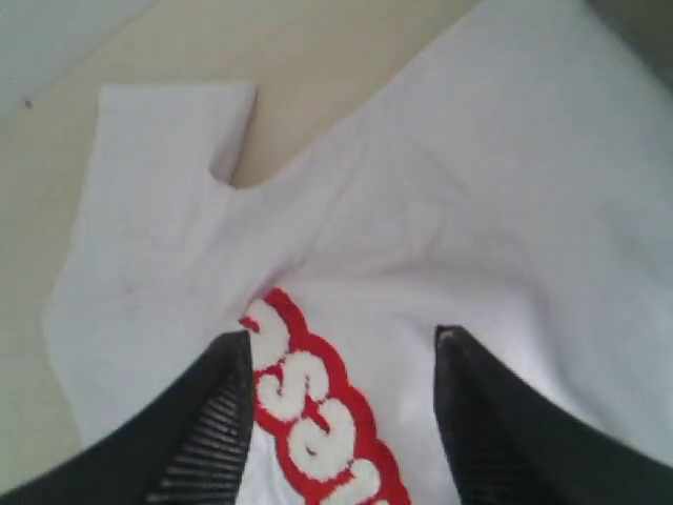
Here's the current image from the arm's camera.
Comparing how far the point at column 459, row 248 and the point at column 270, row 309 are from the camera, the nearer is the point at column 459, row 248.
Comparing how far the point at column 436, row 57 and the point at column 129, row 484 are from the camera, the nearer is the point at column 129, row 484.
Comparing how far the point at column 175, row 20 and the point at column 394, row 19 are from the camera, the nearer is the point at column 394, row 19.
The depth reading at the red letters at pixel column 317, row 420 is 11.4 inches.
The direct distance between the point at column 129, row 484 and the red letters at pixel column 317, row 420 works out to 9.4 inches.
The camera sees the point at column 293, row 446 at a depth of 11.5 inches.
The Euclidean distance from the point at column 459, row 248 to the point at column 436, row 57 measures 4.5 inches.
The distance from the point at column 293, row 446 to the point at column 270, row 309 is 3.1 inches.
